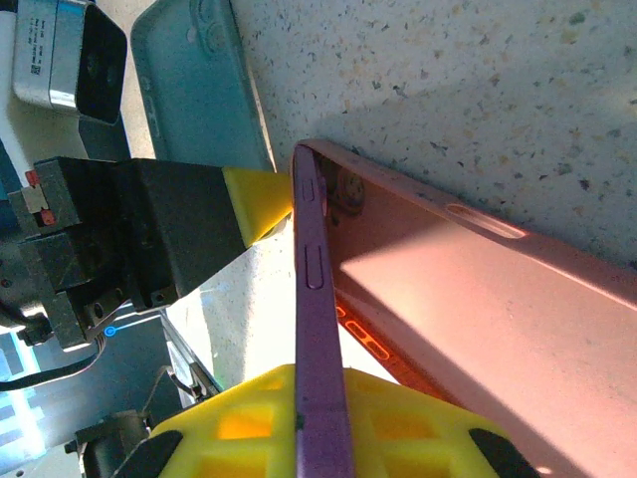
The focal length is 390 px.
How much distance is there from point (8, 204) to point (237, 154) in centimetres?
11.7

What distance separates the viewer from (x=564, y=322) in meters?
0.096

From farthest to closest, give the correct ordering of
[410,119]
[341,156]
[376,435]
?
1. [341,156]
2. [410,119]
3. [376,435]

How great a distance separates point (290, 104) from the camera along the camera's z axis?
183mm

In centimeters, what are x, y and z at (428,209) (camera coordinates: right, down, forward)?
(3.2, -1.0, 11.5)

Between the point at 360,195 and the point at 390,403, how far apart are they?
0.301 feet

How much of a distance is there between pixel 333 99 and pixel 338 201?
41mm

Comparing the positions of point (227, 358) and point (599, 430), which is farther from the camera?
point (227, 358)

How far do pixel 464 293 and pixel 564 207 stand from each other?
0.038 meters

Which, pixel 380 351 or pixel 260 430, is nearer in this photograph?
pixel 260 430

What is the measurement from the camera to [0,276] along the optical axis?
0.504 feet

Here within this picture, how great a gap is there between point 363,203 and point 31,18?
140mm

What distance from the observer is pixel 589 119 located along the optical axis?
85 mm

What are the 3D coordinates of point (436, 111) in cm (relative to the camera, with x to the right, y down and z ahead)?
(3.5, -4.0, 11.7)

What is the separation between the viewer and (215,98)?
0.791 ft

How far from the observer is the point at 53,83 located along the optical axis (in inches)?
5.73

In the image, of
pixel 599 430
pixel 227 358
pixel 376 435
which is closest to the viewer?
pixel 376 435

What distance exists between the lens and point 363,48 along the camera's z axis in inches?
5.34

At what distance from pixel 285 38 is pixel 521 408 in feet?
0.558

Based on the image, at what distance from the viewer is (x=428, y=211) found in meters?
0.124

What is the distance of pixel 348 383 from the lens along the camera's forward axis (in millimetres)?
80

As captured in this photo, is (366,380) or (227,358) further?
(227,358)

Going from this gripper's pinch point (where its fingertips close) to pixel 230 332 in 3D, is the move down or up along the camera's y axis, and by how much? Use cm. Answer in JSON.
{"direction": "down", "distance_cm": 4.8}

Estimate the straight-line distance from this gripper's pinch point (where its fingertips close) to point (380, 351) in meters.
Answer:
0.063

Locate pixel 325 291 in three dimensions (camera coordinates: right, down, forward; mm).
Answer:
(1, 11, 90)

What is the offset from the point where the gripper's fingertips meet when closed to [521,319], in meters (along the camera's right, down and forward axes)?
(0.053, -0.014, 0.012)

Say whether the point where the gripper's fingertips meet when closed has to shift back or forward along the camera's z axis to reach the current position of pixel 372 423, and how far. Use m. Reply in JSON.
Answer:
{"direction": "back", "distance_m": 0.027}
